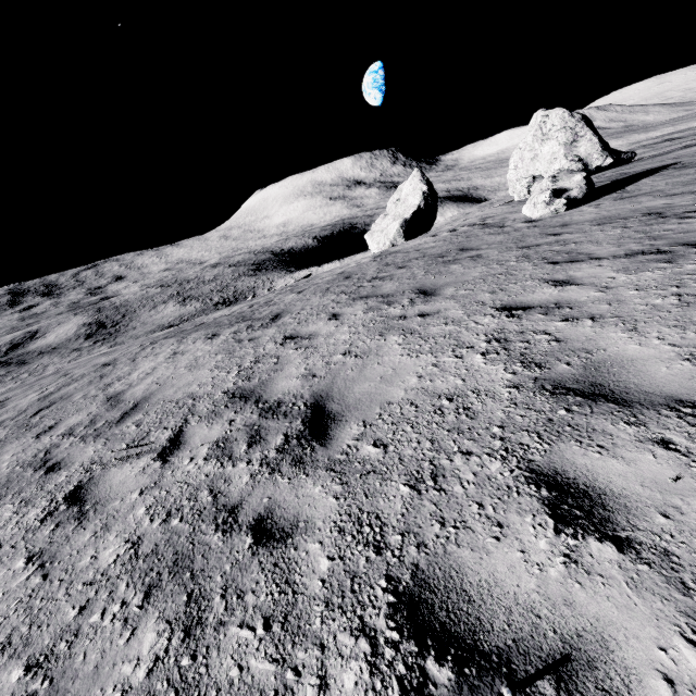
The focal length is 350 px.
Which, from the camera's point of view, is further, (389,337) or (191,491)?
(389,337)

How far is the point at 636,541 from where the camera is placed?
172cm

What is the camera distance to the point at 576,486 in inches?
82.4

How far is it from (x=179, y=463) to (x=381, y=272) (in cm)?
853

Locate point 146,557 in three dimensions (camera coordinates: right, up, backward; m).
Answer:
(-1.55, -1.61, -2.67)

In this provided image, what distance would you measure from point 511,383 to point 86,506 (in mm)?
4461

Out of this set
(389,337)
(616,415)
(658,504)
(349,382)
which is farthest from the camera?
(389,337)

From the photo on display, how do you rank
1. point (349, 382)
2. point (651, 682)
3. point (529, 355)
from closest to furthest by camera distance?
point (651, 682), point (529, 355), point (349, 382)

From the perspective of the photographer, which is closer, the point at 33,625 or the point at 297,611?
the point at 297,611

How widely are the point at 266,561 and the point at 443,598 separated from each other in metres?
1.16

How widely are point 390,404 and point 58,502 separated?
3.84 metres

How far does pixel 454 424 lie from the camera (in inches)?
117

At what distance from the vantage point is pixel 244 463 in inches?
136

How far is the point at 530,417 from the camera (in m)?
2.77

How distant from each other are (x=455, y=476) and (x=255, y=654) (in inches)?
61.2

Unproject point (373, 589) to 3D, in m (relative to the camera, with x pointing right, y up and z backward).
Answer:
(0.14, -1.33, -1.91)

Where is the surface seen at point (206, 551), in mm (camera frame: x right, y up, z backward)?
(-1036, -1489, -2541)

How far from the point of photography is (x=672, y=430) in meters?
2.24

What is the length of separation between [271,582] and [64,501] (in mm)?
3148

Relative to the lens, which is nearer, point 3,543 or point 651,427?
point 651,427

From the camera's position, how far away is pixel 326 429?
3.56 m

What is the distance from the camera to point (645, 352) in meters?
3.04

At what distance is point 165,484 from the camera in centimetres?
353
